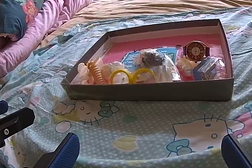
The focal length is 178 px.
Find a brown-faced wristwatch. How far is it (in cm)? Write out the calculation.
Location: (195, 51)
Edge pixels: (186, 44), (205, 57)
Span in pixels = sqrt((205 - 186)**2 + (57 - 44)**2) = 23 px
Actual span ~ 3.7 cm
Depth = focal length * actual span / span in pixels = 178 * 3.7 / 23 = 28.6 cm
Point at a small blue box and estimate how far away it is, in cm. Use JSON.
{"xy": [205, 68], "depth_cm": 25.4}
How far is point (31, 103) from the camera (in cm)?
33.5
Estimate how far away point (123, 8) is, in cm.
81.5
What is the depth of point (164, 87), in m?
0.246
